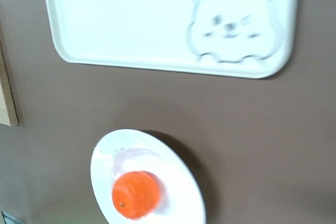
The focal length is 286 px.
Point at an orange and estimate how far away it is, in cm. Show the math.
Location: (135, 194)
Opposite edges: (115, 207), (158, 180)
Apparent size = √((158 − 115)² + (207 − 180)²) = 51 px
Real size ≈ 7.5 cm
Distance from the camera = focal length × real size ÷ apparent size = 286 × 7.5 ÷ 51 = 42.1 cm
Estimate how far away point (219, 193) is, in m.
0.41
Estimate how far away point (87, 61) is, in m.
0.45
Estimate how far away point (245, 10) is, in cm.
31.0
